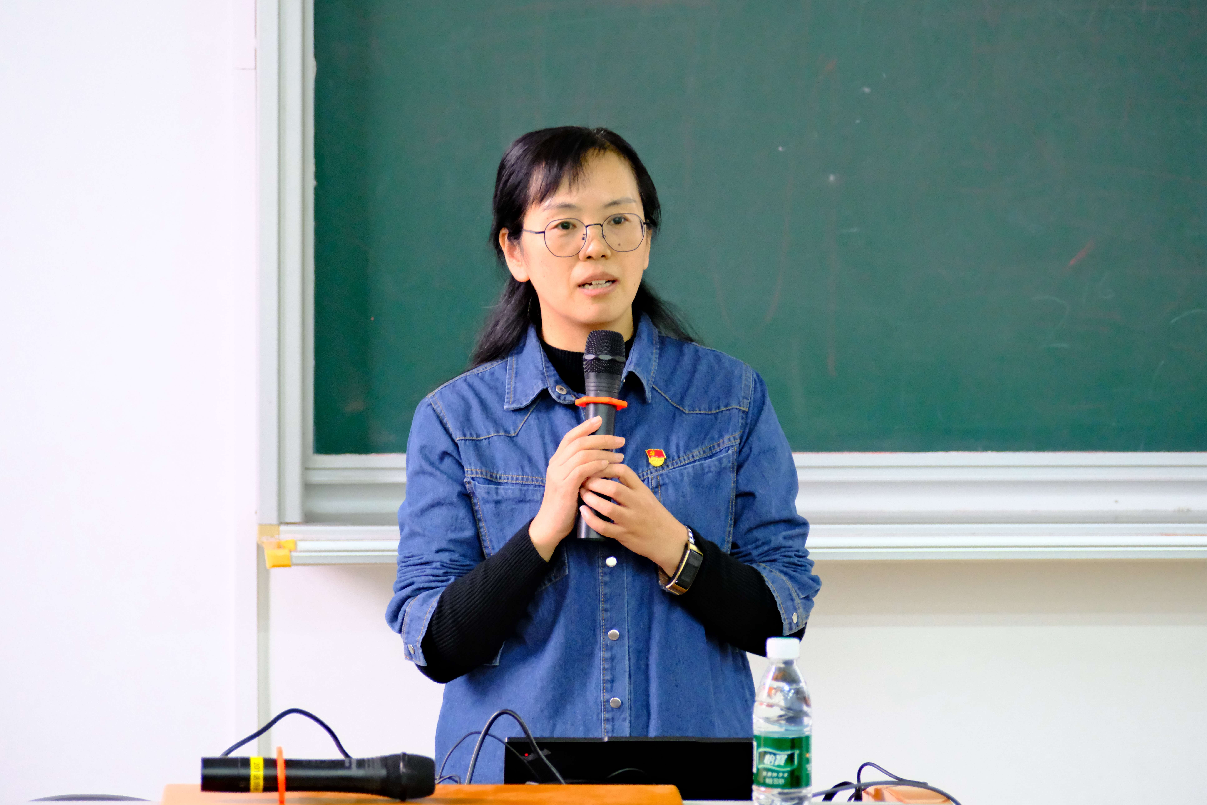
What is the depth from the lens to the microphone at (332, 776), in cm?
608.0
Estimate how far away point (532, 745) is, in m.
6.38
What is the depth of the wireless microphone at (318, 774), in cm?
608.0
